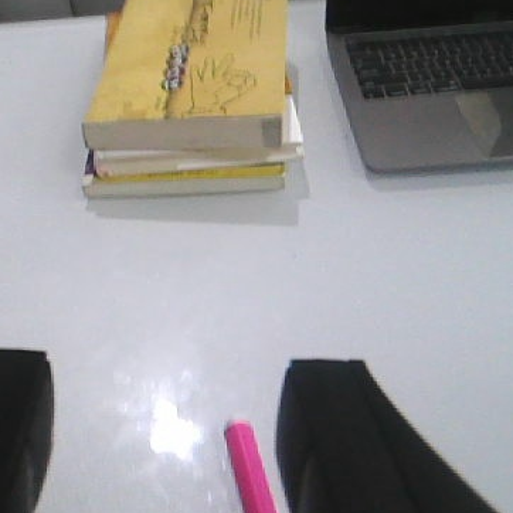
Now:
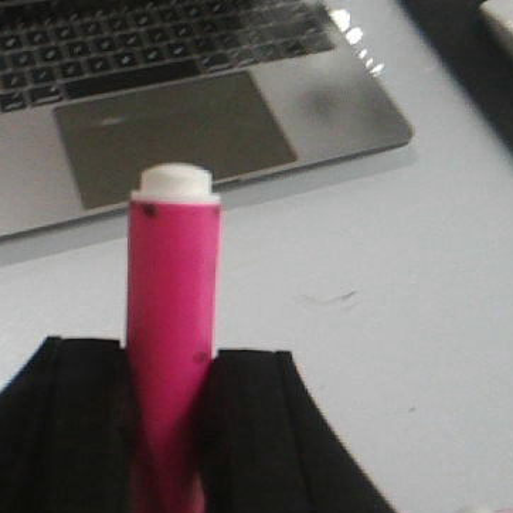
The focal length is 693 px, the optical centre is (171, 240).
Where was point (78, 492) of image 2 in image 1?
on the gripper
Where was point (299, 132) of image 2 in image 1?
out of view
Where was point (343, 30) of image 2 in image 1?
out of view
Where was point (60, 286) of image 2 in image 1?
[462, 205]
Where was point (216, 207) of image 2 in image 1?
moved
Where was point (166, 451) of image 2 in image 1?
out of view
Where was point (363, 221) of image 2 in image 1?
out of view
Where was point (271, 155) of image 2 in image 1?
out of view
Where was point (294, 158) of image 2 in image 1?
out of view
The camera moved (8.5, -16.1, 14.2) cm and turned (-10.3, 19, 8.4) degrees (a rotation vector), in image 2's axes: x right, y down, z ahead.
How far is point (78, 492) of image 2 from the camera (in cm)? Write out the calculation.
Match in image 1: it moves with the camera, so can't triangulate
Estimated depth: about 8.0 cm
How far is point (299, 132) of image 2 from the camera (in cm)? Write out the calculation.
Match in image 1: out of view, so can't triangulate
Estimated depth: about 44.8 cm
